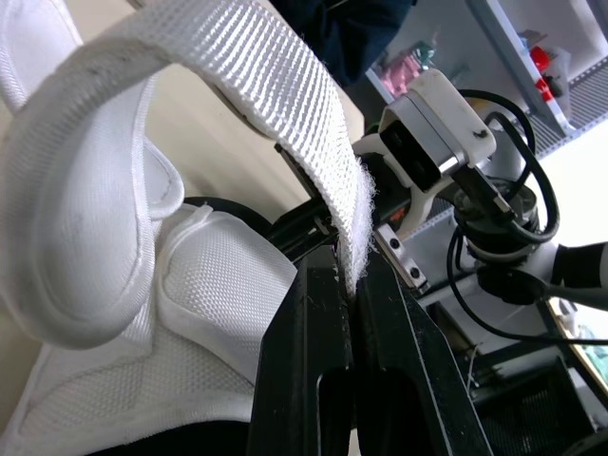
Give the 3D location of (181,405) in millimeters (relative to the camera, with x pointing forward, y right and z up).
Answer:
(92, -31, -44)

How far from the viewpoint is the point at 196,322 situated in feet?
0.327

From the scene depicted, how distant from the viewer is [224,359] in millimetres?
97

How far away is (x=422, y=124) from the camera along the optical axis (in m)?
0.165

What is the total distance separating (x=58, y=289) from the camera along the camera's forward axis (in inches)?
2.61

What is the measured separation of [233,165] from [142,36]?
0.237 m

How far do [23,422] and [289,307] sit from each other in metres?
0.086

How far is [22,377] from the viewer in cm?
11.4

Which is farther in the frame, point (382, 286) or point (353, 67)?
point (353, 67)

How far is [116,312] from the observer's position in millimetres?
89

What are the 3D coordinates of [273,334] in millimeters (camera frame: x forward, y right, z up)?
(63, -5, -18)

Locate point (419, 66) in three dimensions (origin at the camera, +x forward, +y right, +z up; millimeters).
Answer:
(1464, 450, 640)

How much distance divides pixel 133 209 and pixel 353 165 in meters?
0.055

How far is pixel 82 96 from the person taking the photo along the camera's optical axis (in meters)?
0.061

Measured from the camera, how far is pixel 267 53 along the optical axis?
2.47 inches

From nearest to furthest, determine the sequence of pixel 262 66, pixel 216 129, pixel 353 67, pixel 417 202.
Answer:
pixel 262 66 < pixel 417 202 < pixel 216 129 < pixel 353 67

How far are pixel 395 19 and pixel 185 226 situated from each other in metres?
0.900

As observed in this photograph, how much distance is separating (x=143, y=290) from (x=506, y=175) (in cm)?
25.0

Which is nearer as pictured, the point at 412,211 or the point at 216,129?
the point at 412,211

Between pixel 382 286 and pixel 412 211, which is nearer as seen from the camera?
pixel 382 286

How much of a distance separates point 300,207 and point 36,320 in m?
0.149

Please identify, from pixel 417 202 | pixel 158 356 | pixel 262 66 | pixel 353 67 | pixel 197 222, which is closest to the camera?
pixel 262 66

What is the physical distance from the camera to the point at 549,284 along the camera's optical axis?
1.124 ft
